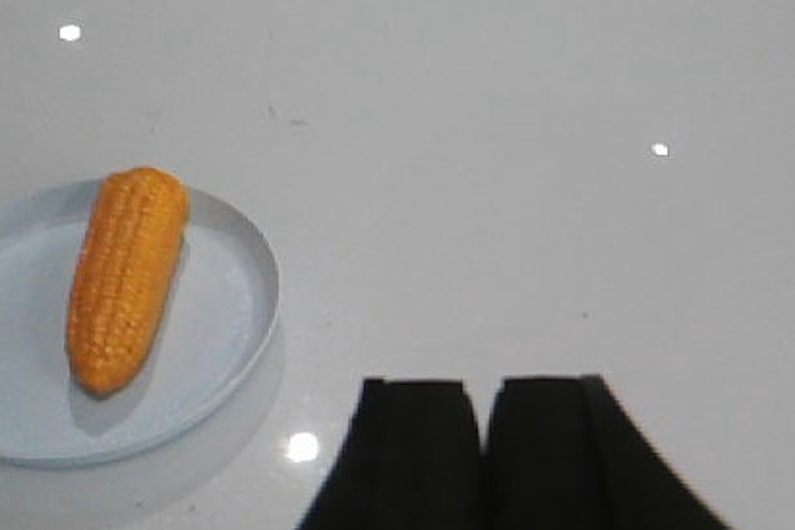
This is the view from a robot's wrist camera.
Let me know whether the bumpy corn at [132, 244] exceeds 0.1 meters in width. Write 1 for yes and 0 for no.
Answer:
0
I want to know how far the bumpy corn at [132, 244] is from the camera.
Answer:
48.1 centimeters
